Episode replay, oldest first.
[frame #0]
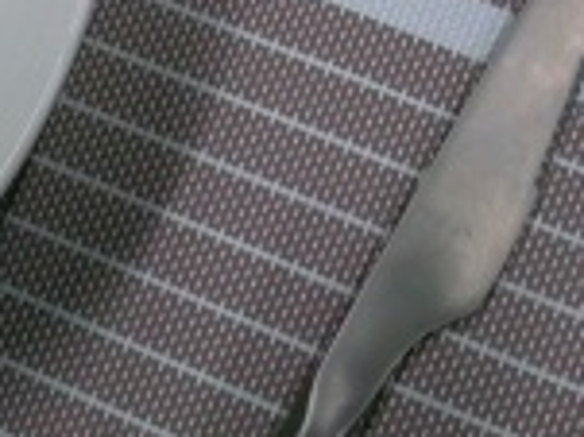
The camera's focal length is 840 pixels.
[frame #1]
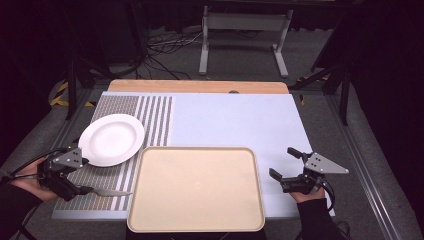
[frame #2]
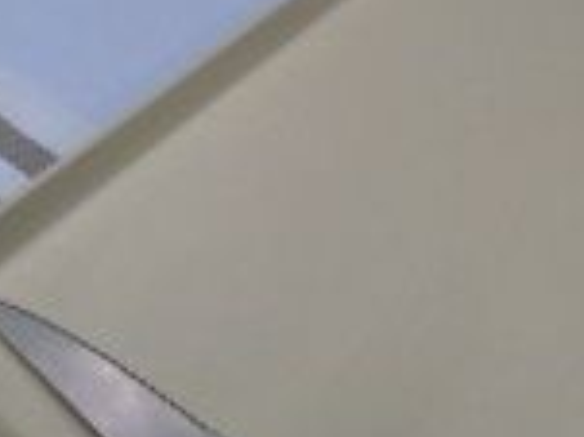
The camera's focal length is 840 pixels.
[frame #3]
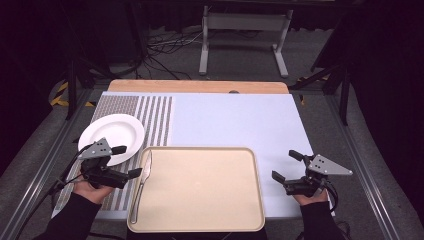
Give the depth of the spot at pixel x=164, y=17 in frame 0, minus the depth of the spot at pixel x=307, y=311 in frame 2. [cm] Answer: -5.8 centimetres
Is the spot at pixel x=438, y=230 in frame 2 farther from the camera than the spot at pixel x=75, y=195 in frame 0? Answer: yes
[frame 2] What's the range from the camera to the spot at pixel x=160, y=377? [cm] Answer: 20.7 centimetres
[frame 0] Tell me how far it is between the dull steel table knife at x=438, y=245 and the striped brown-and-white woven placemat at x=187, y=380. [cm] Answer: 5.4 centimetres
